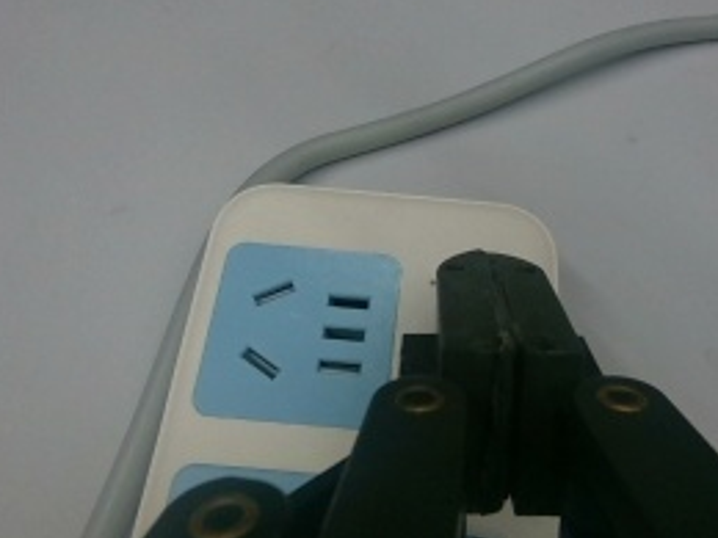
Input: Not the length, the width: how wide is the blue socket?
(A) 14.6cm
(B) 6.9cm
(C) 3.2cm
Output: (C) 3.2cm
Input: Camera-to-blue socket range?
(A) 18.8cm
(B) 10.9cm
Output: (B) 10.9cm
